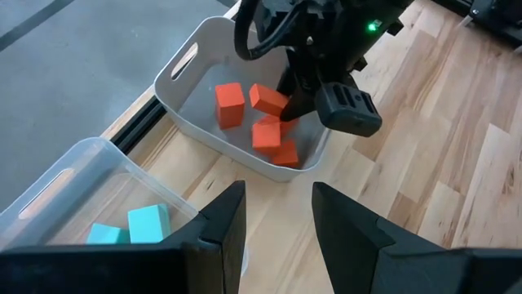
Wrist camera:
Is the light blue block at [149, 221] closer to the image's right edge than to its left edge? No
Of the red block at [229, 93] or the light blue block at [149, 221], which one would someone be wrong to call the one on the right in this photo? The light blue block
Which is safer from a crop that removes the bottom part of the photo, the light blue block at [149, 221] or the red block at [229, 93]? The red block
